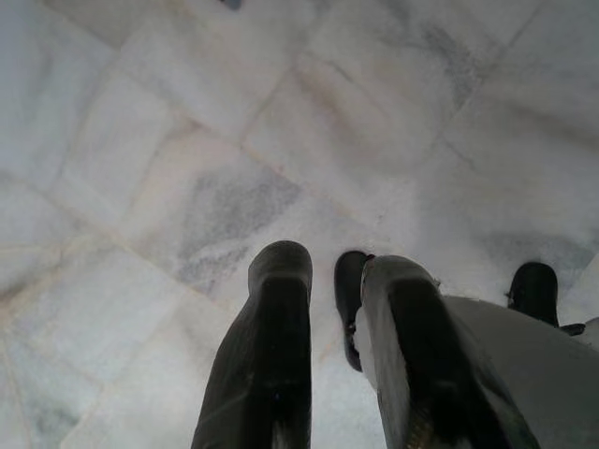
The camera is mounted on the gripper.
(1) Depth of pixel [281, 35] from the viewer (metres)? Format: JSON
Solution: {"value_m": 0.659}
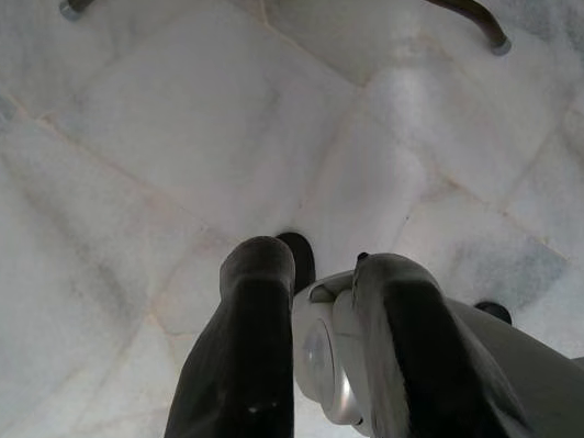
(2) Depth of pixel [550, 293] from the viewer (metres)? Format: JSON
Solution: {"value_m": 0.688}
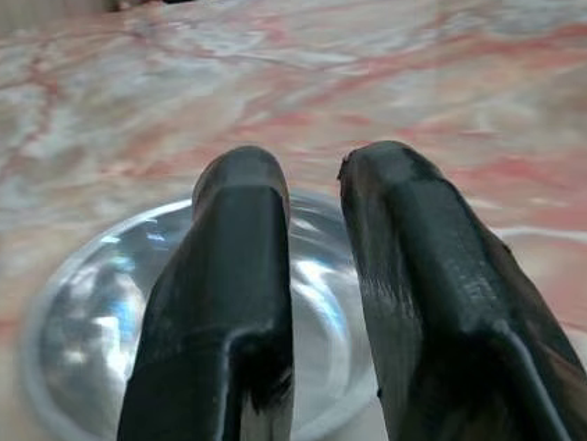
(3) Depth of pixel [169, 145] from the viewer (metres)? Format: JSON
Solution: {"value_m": 0.444}
